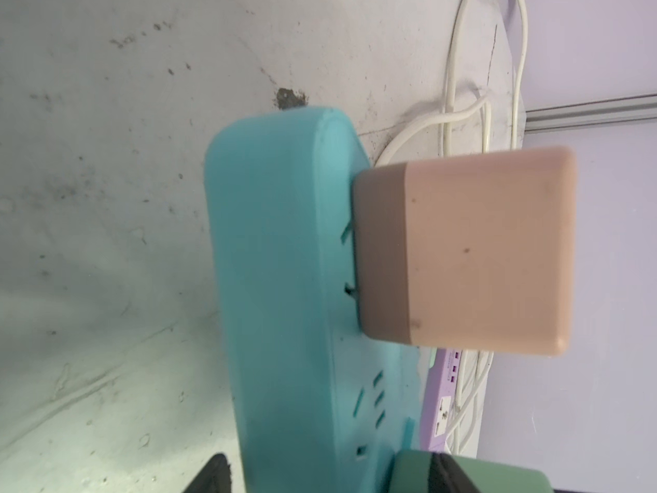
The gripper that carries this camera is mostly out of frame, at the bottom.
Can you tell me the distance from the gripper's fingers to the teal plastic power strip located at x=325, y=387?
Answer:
Something like 32 mm.
